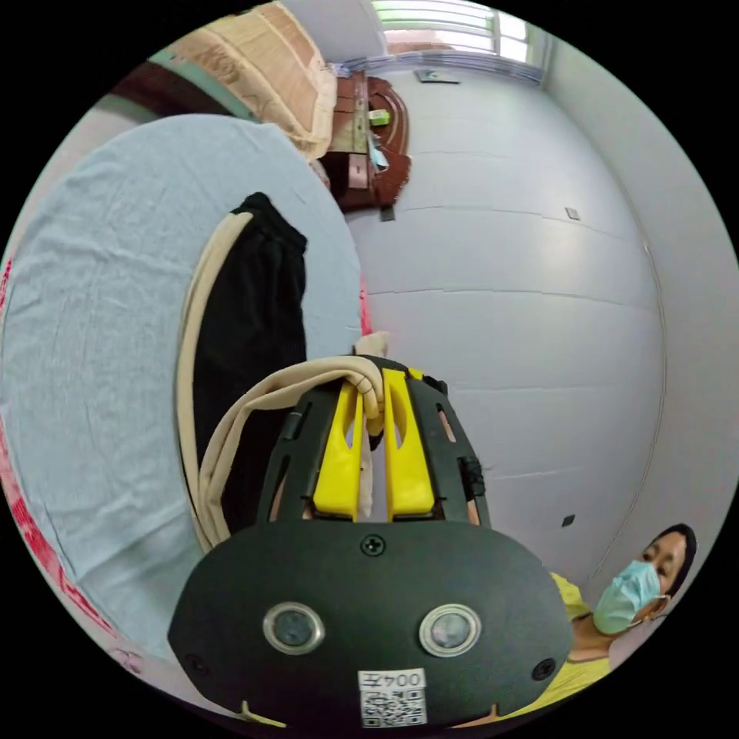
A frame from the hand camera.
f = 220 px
please estimate depth for pixel (287, 217)
Use millimetres.
Answer:
433 mm.
Estimate how far from the lens pixel (551, 347) is. Use millimetres.
Answer:
1005 mm.
how far pixel (555, 386) from pixel (551, 347)
Use millimetres.
Answer:
229 mm.
I need the actual distance from pixel (403, 210) to pixel (287, 217), not the on-screen one. Use millimetres.
Answer:
1111 mm.
